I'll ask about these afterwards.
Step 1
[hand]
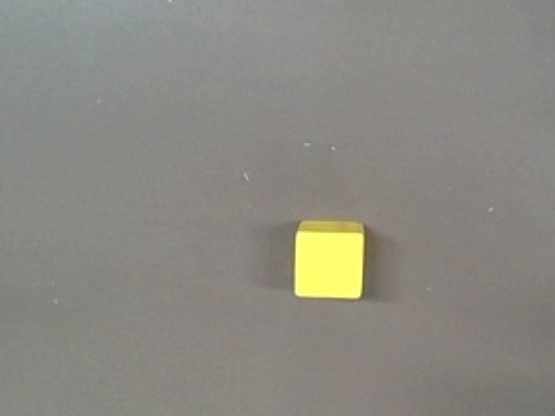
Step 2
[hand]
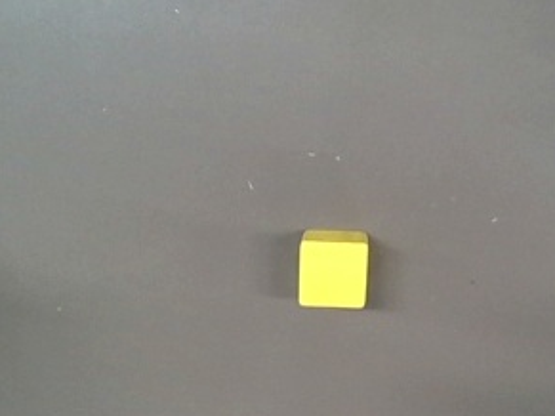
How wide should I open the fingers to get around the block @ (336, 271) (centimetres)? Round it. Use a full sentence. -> Edge to edge, the block @ (336, 271) spans 5 cm.
